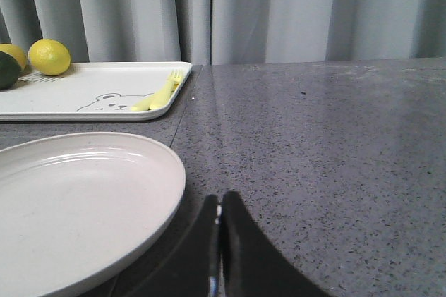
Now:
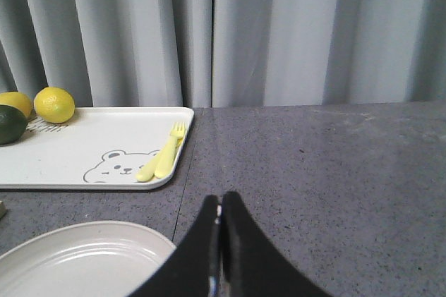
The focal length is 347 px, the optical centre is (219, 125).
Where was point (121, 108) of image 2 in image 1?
[117, 63]
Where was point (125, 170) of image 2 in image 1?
[119, 107]
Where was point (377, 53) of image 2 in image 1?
[381, 7]
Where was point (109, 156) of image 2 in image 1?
[104, 98]
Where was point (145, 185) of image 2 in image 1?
[139, 114]
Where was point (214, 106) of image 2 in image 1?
[214, 63]
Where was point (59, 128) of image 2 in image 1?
[54, 79]
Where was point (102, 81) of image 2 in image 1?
[99, 37]
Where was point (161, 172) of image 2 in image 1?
[157, 106]
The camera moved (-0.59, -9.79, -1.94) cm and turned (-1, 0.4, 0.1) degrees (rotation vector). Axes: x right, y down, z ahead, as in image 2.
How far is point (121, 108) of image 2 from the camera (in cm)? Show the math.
Match in image 1: (117, 63)
Lens distortion: small
With the camera's turn undone = (117, 63) rotated by (1, -0.4, -0.1) degrees = (114, 57)
Shift in y = 57 − 108 = -51 px
Pixels from centre = 57 − 125 = -68 px
Depth = (focal length × move down − pixels from centre × move ahead) ÷ shift = (347 × (-9.79) − (-68) × (-1.94)) ÷ (-51) = (-3397.13 − 131.92) ÷ (-51) = -3529.05 ÷ (-51) = 69.2 cm
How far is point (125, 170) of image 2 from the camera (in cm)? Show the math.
Match in image 1: (119, 107)
Lens distortion: small
With the camera's turn undone = (119, 107) rotated by (1, -0.4, -0.1) degrees = (116, 101)
Shift in y = 101 − 170 = -69 px
Pixels from centre = 101 − 125 = -24 px
Depth = (focal length × move down − pixels from centre × move ahead) ÷ shift = (347 × (-9.79) − (-24) × (-1.94)) ÷ (-69) = (-3397.13 − 46.56) ÷ (-69) = -3443.69 ÷ (-69) = 49.9 cm
